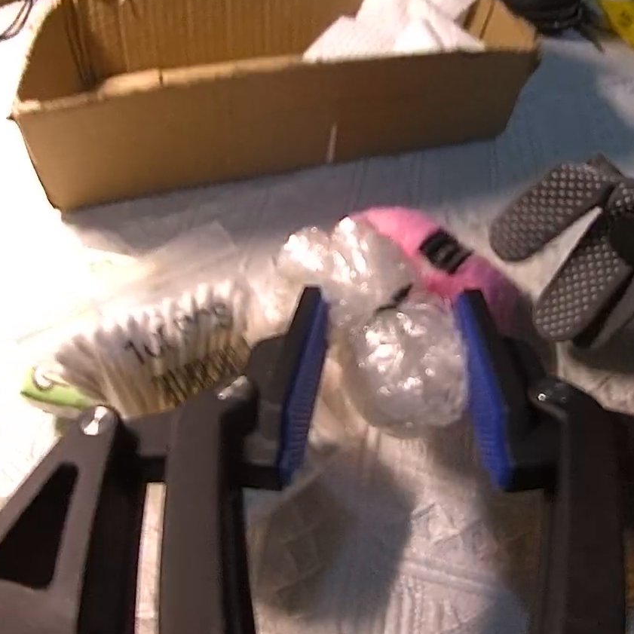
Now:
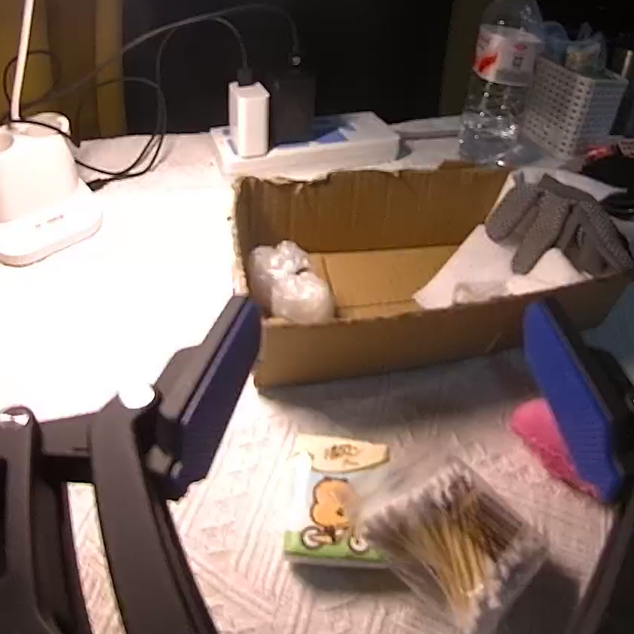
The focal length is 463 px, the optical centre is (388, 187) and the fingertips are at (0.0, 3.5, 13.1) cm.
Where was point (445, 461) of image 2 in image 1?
[214, 280]
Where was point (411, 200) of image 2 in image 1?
out of view
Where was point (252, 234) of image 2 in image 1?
[86, 60]
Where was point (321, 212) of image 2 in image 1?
[152, 22]
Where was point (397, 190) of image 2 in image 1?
out of view
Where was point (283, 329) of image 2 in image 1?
[34, 116]
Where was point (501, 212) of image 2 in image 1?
out of view
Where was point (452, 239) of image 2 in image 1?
[312, 37]
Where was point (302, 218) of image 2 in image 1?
[133, 31]
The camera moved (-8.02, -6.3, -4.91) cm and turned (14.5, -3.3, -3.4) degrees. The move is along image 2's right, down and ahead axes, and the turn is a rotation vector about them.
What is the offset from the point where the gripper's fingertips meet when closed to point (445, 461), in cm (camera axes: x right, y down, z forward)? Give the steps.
Match in image 1: (214, 280)
Lens distortion: noticeable, but triangulation still works here
With the camera's turn undone = (214, 280) rotated by (-14.5, 3.3, 3.4) degrees = (222, 397)
Disparity in x = 222 - 445 = -223 px
Pixels from centre = 222 - 388 = -166 px
Depth = (focal length · move right - pixels from centre · move ahead) / disparity = (463 · (-8.02) - (-166) · (-4.91)) / (-223) = (-3713.26 - 815.06) / (-223) = -4528.32 / (-223) = 20.3 cm
Right of the camera ≈ 2.9 cm
Down from the camera ≈ 13.8 cm
From the fingertips = (right, down, depth) - fingertips = (2.9, 13.8, 20.3) - (0.0, 3.5, 13.1) = (2.9, 10.3, 7.2) cm
Would closing now pinch that exact spot? no
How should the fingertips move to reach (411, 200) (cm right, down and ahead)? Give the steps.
Match in image 1: out of view, so can't triangulate
Depth by eye ≈ 34.7 cm
Right of the camera = (x - centre x) · depth / focal length = (411 - 388) · 34.7 / 463 = 1.7 cm
Down from the camera = (y - centre y) · depth / focal length = (200 - 187) · 34.7 / 463 = 1.0 cm
From the fingertips = (right, down, depth) - fingertips = (1.7, 1.0, 34.7) - (0.0, 3.5, 13.1) = (1.7, -2.5, 21.6) cm
Would closing now pinch that exact spot? no
